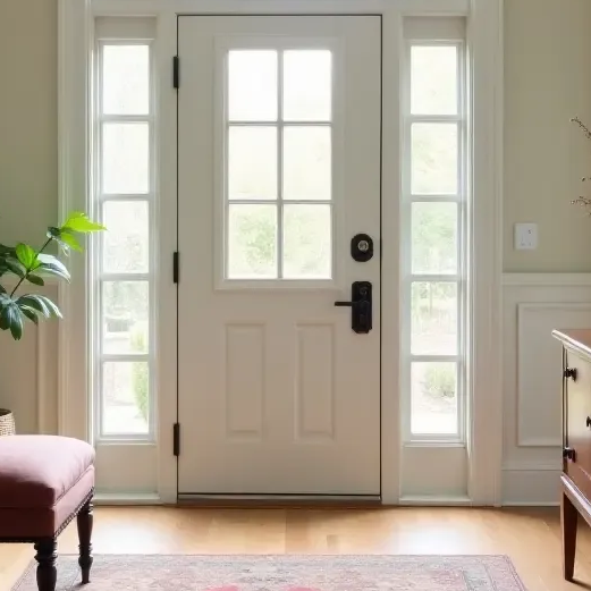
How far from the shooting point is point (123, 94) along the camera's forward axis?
4.92 meters

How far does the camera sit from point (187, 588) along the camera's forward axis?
3.86 meters

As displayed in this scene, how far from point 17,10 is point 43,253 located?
106cm

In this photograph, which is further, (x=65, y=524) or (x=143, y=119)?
(x=143, y=119)

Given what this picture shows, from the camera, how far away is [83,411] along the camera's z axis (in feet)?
16.2

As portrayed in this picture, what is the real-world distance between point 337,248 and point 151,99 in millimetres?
1043

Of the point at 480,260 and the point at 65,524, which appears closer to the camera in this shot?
the point at 65,524

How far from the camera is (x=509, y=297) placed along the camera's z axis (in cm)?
493

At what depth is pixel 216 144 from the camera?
16.0 ft

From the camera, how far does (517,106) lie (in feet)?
16.0

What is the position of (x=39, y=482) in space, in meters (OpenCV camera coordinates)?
(-0.73, 0.53, 3.23)

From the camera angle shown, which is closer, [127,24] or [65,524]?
[65,524]

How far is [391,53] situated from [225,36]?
73 centimetres

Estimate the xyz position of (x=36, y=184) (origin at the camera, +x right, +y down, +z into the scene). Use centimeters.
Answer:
(-112, -48, 487)

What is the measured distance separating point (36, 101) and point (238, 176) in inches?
36.6

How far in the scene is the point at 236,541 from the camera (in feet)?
14.5

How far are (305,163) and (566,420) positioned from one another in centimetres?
163

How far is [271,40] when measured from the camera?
4869 millimetres

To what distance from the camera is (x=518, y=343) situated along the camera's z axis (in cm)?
495

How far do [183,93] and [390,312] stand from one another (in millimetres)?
1306

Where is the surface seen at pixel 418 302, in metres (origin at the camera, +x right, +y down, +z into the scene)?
(0.54, 0.03, 5.01)
